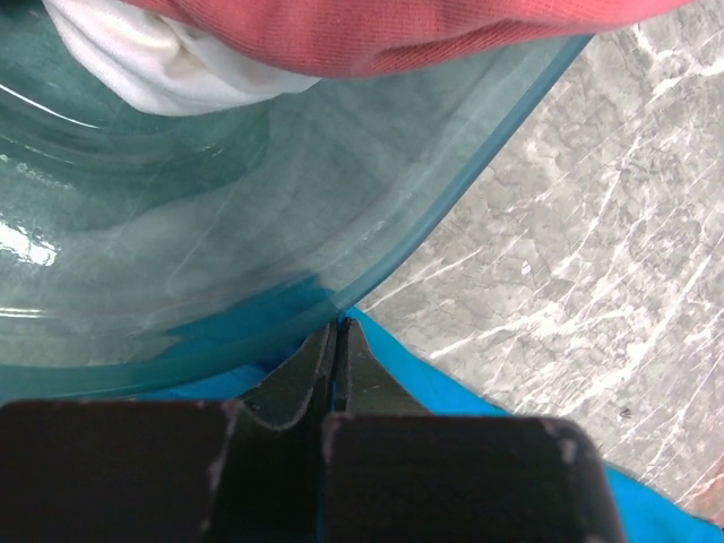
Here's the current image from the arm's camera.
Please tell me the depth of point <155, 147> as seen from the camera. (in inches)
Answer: 5.3 inches.
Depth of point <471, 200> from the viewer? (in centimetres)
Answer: 19.6 centimetres.
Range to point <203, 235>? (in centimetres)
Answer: 15.1 centimetres.
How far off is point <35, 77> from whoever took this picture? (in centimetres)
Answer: 11.8 centimetres.
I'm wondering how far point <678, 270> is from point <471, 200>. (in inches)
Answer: 7.4 inches.
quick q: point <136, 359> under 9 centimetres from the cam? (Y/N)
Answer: N.
